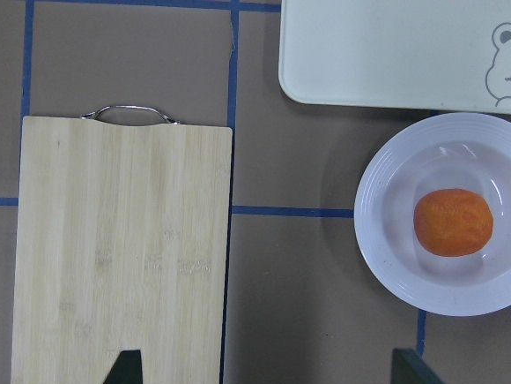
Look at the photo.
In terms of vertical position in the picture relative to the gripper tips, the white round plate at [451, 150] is further up.
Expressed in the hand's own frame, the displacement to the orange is 9 in to the right, 1 in up and 11 in forward.
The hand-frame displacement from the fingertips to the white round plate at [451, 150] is 9 in to the right, 4 in up and 12 in forward.
